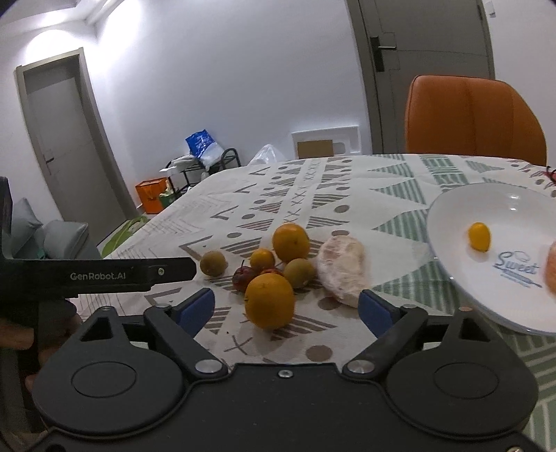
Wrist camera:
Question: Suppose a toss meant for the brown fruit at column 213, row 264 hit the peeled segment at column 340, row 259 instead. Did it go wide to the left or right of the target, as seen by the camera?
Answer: right

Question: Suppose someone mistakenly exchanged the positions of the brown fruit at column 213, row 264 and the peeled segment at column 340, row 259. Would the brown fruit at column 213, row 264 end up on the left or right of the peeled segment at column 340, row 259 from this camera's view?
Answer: right

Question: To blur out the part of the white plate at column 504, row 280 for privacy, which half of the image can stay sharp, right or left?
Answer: left

